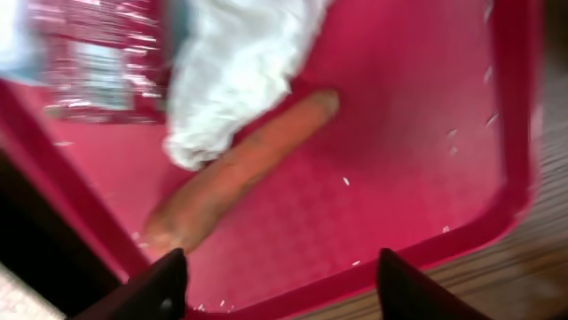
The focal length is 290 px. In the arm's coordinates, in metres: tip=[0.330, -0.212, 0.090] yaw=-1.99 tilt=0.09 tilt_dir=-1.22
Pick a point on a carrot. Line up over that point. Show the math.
Carrot: at (240, 169)
Where the gripper would land: (274, 166)
Offset right in the image ~ -0.019 m
Offset up in the image ~ 0.001 m
Image right, in the arm's axes = (cos(yaw), sin(yaw)) = (cos(-1.99), sin(-1.99)) = (-0.407, -0.913)
Image up, in the arm's axes = (-sin(yaw), cos(yaw)) = (0.913, -0.407)
Move = offset right * image right + offset up * image up = -0.019 * (-0.407, -0.913) + 0.001 * (0.913, -0.407) = (0.009, 0.017) m
Goal = tip + move = (0.330, -0.212) + (0.009, 0.017) = (0.339, -0.195) m
Distance to move = sqrt(0.009**2 + 0.017**2) = 0.019 m
Lined up to begin with (within 0.02 m)? 0.019 < 0.02, so yes
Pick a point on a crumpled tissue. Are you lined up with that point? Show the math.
Crumpled tissue: at (240, 72)
Where the gripper would land: (274, 166)
Offset right in the image ~ -0.017 m
Offset up in the image ~ 0.054 m
Image right, in the arm's axes = (cos(yaw), sin(yaw)) = (cos(-1.99), sin(-1.99)) = (-0.407, -0.913)
Image up, in the arm's axes = (-sin(yaw), cos(yaw)) = (0.913, -0.407)
Move = offset right * image right + offset up * image up = -0.017 * (-0.407, -0.913) + 0.054 * (0.913, -0.407) = (0.056, -0.006) m
Goal = tip + move = (0.330, -0.212) + (0.056, -0.006) = (0.386, -0.218) m
Distance to move = sqrt(0.056**2 + (-0.006)**2) = 0.056 m
Lined up (within 0.02 m)? 0.056 >= 0.02, so no
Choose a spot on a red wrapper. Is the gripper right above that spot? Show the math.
Red wrapper: at (98, 61)
Where the gripper would land: (274, 166)
Offset right in the image ~ -0.075 m
Offset up in the image ~ 0.060 m
Image right, in the arm's axes = (cos(yaw), sin(yaw)) = (cos(-1.99), sin(-1.99)) = (-0.407, -0.913)
Image up, in the arm's axes = (-sin(yaw), cos(yaw)) = (0.913, -0.407)
Move = offset right * image right + offset up * image up = -0.075 * (-0.407, -0.913) + 0.060 * (0.913, -0.407) = (0.085, 0.044) m
Goal = tip + move = (0.330, -0.212) + (0.085, 0.044) = (0.415, -0.168) m
Distance to move = sqrt(0.085**2 + 0.044**2) = 0.096 m
Lined up (within 0.02 m)? 0.096 >= 0.02, so no
